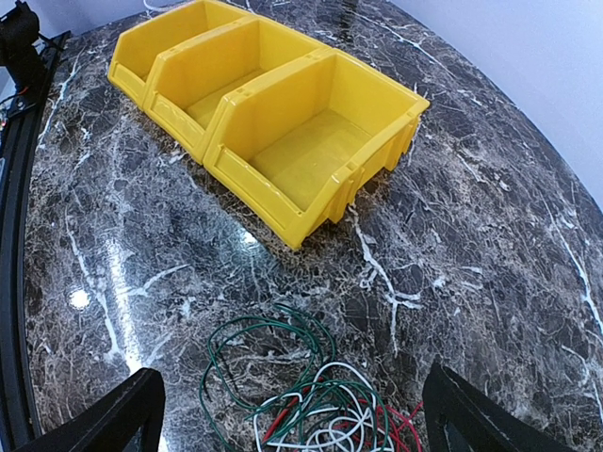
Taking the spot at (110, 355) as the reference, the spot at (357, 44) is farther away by 23.5 centimetres.
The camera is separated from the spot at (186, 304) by 24.8 centimetres.
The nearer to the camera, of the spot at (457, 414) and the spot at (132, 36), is the spot at (457, 414).
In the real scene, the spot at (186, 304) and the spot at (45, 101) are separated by 42.8 centimetres, point to point.
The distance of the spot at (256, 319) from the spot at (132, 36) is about 38.2 centimetres.
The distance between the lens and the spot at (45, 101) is 38.5 centimetres.
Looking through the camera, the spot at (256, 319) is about 24.5 centimetres away.
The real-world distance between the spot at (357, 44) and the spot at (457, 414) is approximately 52.0 centimetres.
